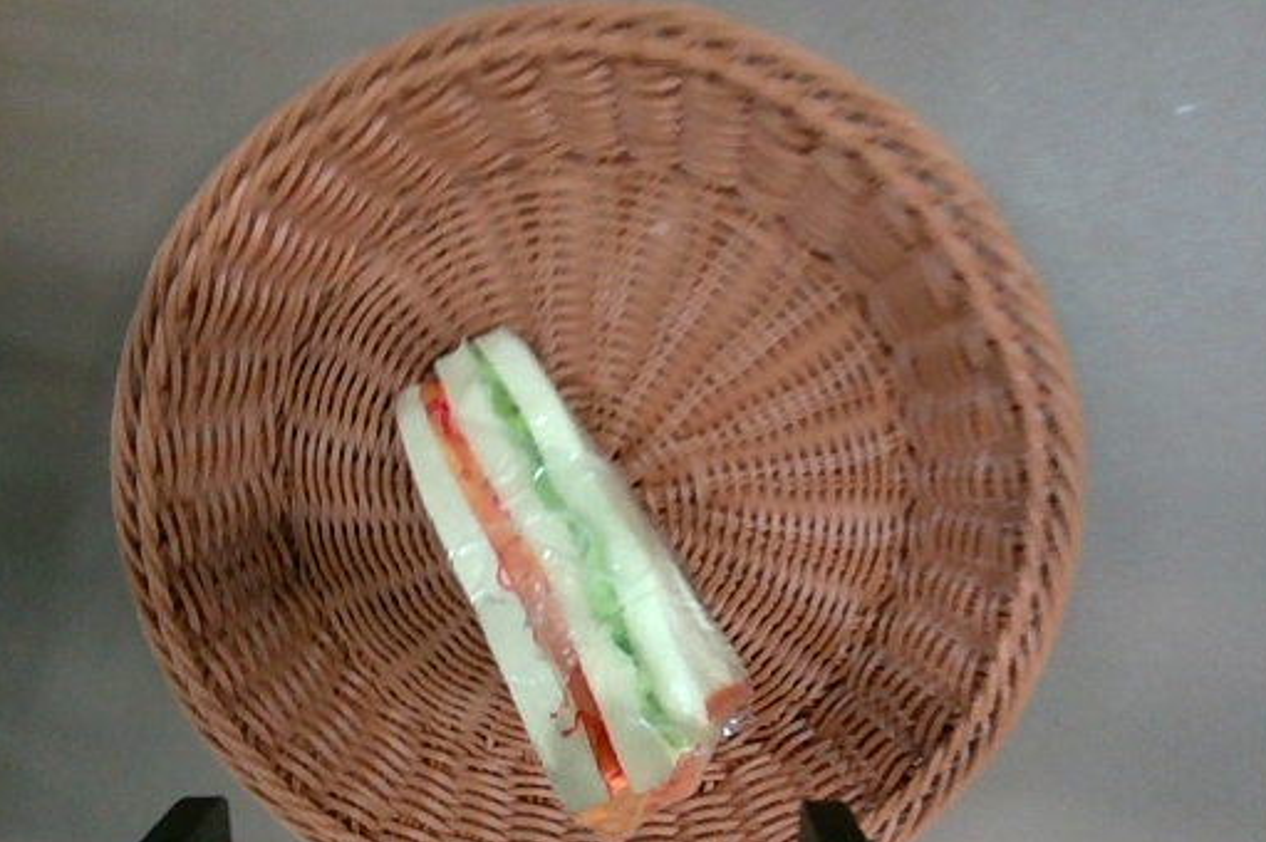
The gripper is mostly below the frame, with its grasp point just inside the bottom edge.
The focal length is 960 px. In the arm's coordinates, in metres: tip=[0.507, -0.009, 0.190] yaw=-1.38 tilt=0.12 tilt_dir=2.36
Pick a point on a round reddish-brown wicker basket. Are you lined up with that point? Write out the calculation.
Round reddish-brown wicker basket: pixel (781, 308)
Going straight down, the gripper lands at: (577, 633)
Offset right in the image ≈ 0.058 m
Offset up in the image ≈ 0.078 m
Image right, in the arm's axes = (cos(yaw), sin(yaw)) = (cos(-1.38), sin(-1.38)) = (0.190, -0.982)
Image up, in the arm's axes = (-sin(yaw), cos(yaw)) = (0.982, 0.190)
Move = offset right * image right + offset up * image up = 0.058 * (0.190, -0.982) + 0.078 * (0.982, 0.190) = (0.088, -0.042) m
Goal = tip + move = (0.507, -0.009) + (0.088, -0.042) = (0.595, -0.051) m
Length of the move = sqrt(0.088^2 + (-0.042)^2) = 0.098 m
Lined up (within 0.02 m)? 0.098 >= 0.02, so no
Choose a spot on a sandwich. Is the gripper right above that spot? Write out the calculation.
Sandwich: pixel (623, 677)
Going straight down, the gripper lands at: (577, 633)
Offset right in the image ≈ 0.013 m
Offset up in the image ≈ -0.009 m
Image right, in the arm's axes = (cos(yaw), sin(yaw)) = (cos(-1.38), sin(-1.38)) = (0.190, -0.982)
Image up, in the arm's axes = (-sin(yaw), cos(yaw)) = (0.982, 0.190)
Move = offset right * image right + offset up * image up = 0.013 * (0.190, -0.982) + (-0.009) * (0.982, 0.190) = (-0.006, -0.014) m
Goal = tip + move = (0.507, -0.009) + (-0.006, -0.014) = (0.501, -0.023) m
Length of the move = sqrt((-0.006)^2 + (-0.014)^2) = 0.015 m
Lined up (within 0.02 m)? 0.015 < 0.02, so yes
